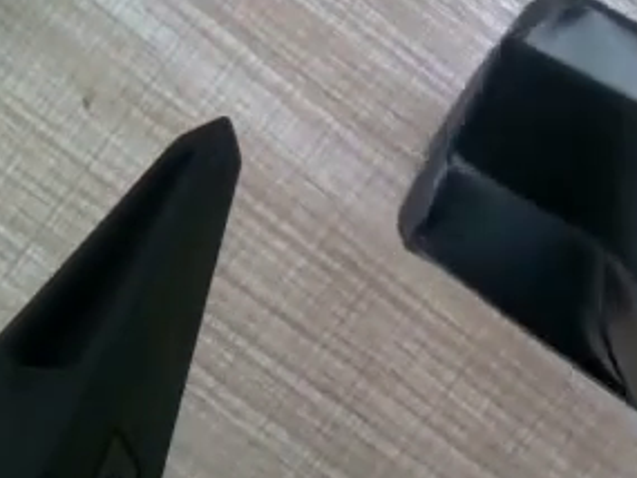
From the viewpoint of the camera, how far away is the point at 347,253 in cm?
19.3

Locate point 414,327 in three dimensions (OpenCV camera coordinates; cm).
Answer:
(2.6, 2.3, 19.4)

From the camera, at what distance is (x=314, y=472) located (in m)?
0.199

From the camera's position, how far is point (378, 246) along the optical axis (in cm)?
19.2

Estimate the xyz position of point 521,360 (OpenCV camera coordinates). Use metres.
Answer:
(0.054, 0.033, 0.192)

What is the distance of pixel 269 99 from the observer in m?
0.191

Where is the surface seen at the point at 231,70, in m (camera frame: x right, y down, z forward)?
(-0.021, -0.043, 0.191)

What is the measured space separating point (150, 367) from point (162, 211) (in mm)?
21

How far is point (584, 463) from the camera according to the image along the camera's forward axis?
19.4 cm

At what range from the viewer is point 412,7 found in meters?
0.186

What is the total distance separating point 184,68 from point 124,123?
2.0 centimetres

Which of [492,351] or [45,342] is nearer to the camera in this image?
[45,342]

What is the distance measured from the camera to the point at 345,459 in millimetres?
199

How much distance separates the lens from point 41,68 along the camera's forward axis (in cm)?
19.4

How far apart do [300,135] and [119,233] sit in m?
0.096

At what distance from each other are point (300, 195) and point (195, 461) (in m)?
0.073

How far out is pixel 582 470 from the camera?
194 millimetres

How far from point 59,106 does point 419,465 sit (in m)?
0.130

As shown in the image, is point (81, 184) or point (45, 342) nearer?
point (45, 342)

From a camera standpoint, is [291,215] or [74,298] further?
[291,215]
